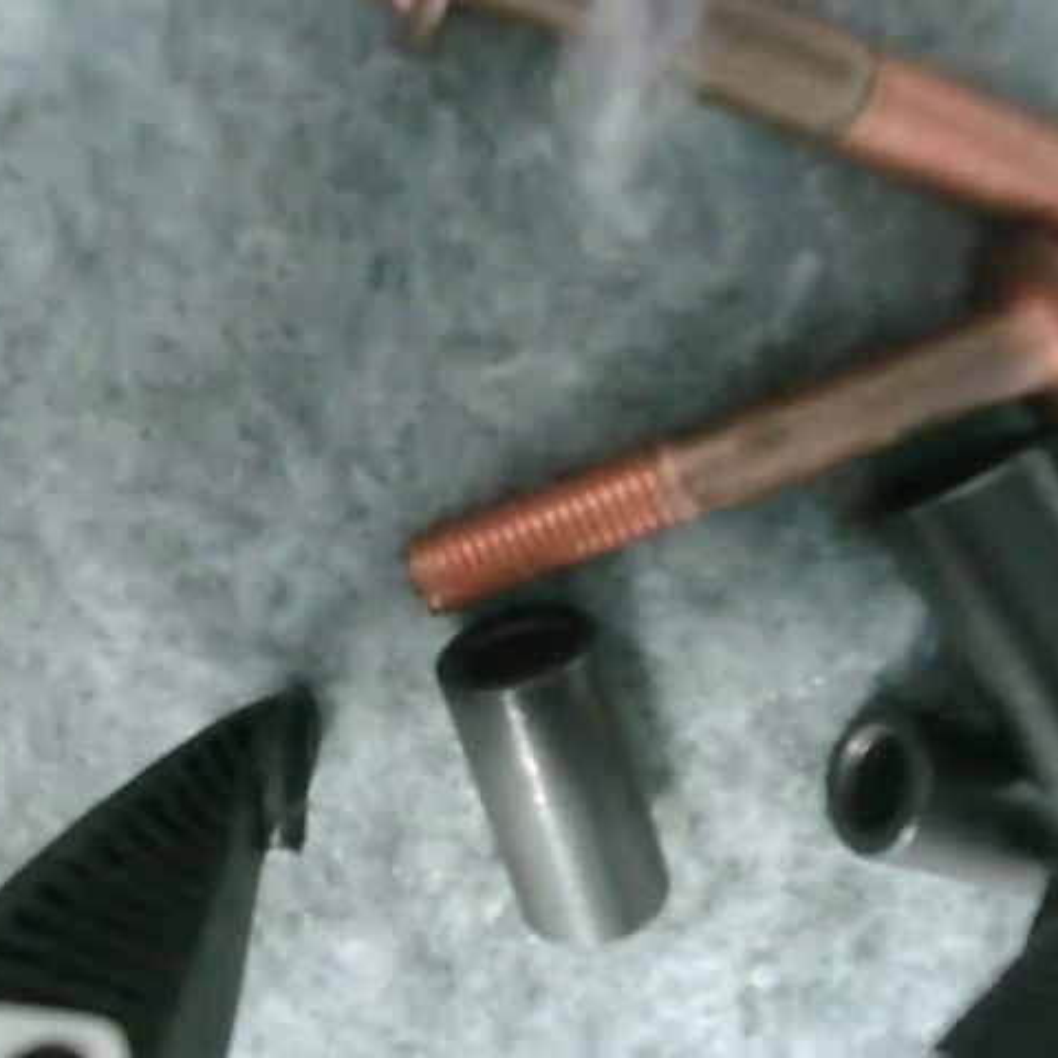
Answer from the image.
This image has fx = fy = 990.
* **physical length of the sleeve:** 4.1 centimetres
* **the sleeve depth:** 11.1 centimetres
* **the sleeve width across:** 1.8 centimetres
* **depth reading for the bolt:** 10.5 centimetres
* **dist the sleeve near column 549, row 772 to the bolt near column 708, row 483:** 3.6 centimetres
